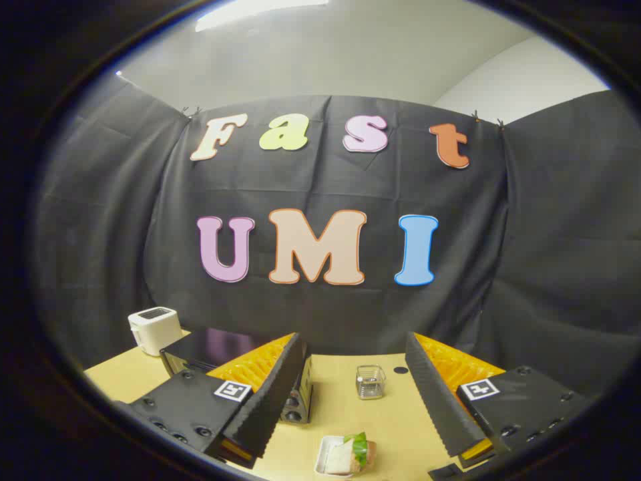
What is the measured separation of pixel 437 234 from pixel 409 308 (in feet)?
1.19

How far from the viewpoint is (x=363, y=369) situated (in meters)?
0.56

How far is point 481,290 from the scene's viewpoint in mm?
752

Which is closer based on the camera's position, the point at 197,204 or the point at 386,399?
the point at 386,399

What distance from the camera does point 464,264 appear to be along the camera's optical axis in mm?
739

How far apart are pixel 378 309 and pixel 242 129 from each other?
117.6 cm

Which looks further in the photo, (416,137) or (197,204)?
(197,204)

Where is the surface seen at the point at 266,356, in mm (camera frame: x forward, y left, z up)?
(110, 35, -77)

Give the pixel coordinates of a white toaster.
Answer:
(155, 329)

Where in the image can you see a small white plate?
(326,461)

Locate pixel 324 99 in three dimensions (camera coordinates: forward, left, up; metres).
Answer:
(0.893, 0.024, 0.816)

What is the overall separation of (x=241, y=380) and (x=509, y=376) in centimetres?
12.4

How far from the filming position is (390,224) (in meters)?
0.80

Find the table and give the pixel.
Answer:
(342, 414)

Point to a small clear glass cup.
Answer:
(370, 381)

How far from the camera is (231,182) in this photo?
0.92 m

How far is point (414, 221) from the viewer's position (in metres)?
0.79

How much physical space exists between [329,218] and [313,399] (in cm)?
73.2

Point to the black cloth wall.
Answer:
(569, 267)

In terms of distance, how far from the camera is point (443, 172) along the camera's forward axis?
2.573ft

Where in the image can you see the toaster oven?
[228,354]

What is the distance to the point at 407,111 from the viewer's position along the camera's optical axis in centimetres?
82.3

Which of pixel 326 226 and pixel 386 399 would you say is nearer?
pixel 386 399
